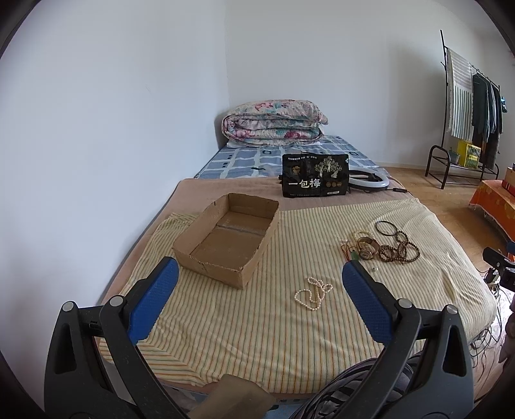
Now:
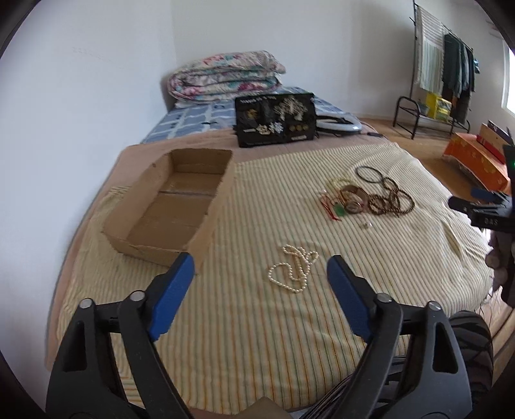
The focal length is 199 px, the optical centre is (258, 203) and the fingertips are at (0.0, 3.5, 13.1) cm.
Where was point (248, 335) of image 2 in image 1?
[273, 334]
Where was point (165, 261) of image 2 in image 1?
[222, 276]
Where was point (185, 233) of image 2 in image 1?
[238, 260]
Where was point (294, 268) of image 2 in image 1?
[313, 294]
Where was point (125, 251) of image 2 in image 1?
[188, 265]
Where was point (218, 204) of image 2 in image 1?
[264, 242]
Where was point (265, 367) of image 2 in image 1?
[281, 358]
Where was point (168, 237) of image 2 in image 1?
[223, 260]
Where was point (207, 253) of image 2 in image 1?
[252, 276]
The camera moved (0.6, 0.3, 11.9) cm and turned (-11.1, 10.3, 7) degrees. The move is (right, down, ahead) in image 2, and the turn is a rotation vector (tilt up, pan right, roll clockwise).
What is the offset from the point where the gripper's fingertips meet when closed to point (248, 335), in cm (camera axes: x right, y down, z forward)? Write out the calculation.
Same point in image 1: (273, 334)
Lens distortion: too large to triangulate
Depth by eye ≈ 19.9 cm
Right of the camera ≈ -1.1 cm
Down from the camera ≈ 15.8 cm
Offset = (right, down, depth) - fingertips = (-1.1, 15.8, 19.9) - (0.0, 3.5, 13.1) = (-1.1, 12.3, 6.8) cm
Is that point where the fingertips would close? no
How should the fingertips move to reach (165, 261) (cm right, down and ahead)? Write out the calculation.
Same point in image 1: (222, 276)
Lens distortion: too large to triangulate
Depth by eye ≈ 24.4 cm
Right of the camera ≈ -12.7 cm
Down from the camera ≈ 8.0 cm
Offset = (right, down, depth) - fingertips = (-12.7, 8.0, 24.4) - (0.0, 3.5, 13.1) = (-12.7, 4.5, 11.3) cm
Is that point where the fingertips would close? no
